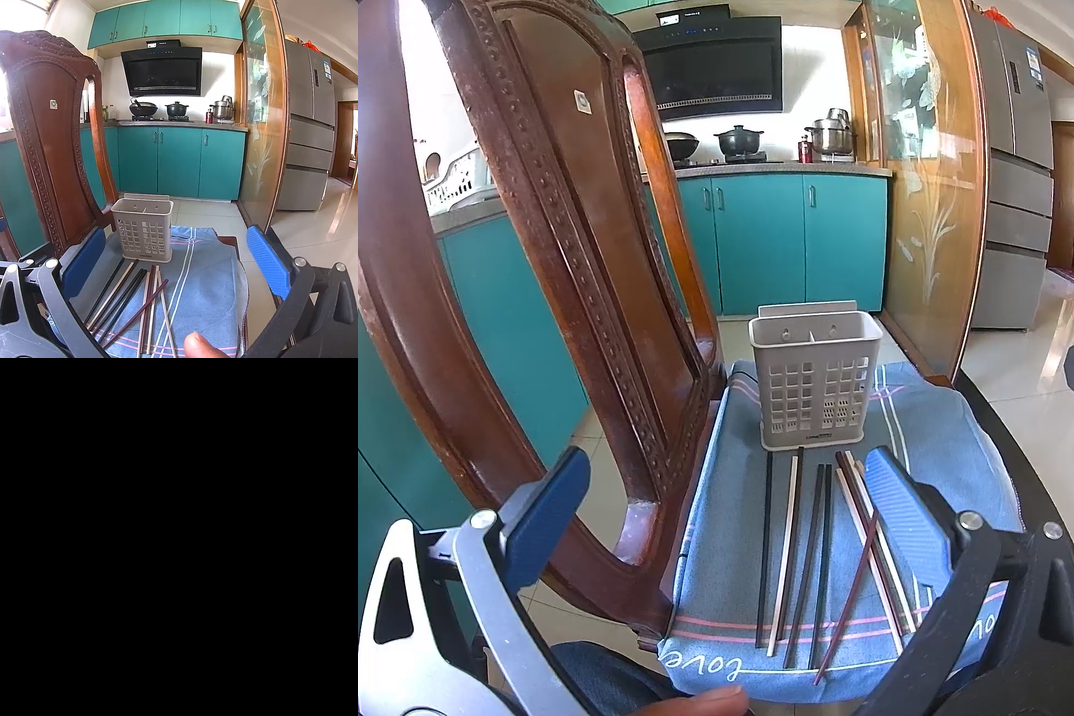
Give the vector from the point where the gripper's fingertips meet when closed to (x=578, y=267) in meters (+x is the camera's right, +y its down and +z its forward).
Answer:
(-0.092, -0.092, 0.070)

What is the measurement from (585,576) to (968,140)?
1.227 meters

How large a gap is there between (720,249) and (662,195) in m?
1.200

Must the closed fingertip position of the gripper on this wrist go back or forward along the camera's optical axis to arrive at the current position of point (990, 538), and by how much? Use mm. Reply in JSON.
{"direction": "back", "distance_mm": 80}

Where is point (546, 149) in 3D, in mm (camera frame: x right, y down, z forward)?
(-110, -132, 167)

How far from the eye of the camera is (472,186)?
63.0cm

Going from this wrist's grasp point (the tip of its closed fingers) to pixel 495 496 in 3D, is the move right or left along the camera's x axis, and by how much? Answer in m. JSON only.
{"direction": "left", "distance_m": 0.097}

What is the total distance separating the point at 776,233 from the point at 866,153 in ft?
2.702

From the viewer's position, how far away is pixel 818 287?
1590 mm

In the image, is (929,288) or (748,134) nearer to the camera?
(929,288)

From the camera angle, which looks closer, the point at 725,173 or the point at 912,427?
the point at 912,427

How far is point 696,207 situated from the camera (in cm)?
144.6

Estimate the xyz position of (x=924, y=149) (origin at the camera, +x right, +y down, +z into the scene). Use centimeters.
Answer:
(79.4, -80.1, 93.7)

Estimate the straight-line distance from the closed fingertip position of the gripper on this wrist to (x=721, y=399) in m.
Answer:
0.355

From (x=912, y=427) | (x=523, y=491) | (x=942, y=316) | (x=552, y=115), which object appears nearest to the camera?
(x=523, y=491)

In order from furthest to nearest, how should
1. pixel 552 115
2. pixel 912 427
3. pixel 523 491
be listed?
pixel 912 427
pixel 552 115
pixel 523 491

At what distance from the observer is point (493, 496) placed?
0.365 feet

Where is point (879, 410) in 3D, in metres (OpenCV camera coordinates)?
(0.232, 0.076, 0.438)

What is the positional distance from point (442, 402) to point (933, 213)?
4.542ft

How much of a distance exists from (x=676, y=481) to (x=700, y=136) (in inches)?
76.42

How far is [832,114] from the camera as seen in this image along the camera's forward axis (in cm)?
143.8

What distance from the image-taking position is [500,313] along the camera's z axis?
2.319 ft

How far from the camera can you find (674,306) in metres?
0.349

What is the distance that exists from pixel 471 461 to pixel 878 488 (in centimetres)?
15.1

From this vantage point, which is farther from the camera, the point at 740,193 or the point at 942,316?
the point at 740,193

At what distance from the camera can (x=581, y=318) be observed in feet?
0.670

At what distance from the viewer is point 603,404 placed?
9.01 inches
